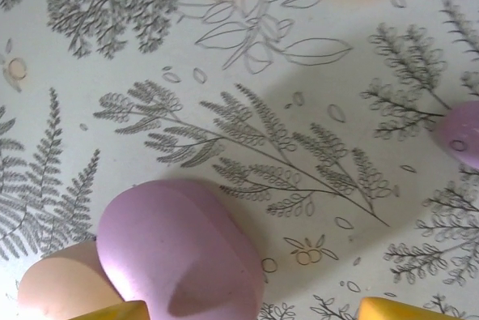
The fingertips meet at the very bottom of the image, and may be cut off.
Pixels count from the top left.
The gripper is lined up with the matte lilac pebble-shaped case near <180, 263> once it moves 2 cm to the left and 1 cm up.
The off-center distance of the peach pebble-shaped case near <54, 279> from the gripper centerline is 7 cm to the left.
